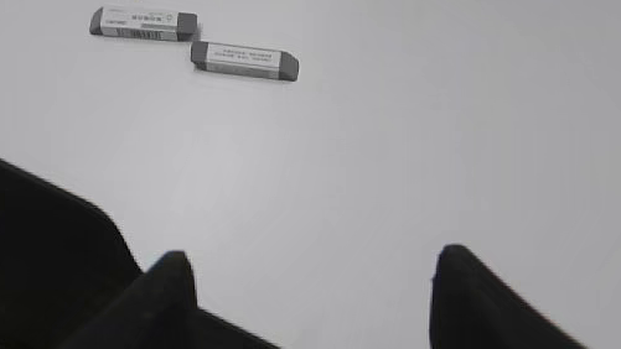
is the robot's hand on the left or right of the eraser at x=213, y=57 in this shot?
right
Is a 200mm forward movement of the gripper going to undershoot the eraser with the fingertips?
yes
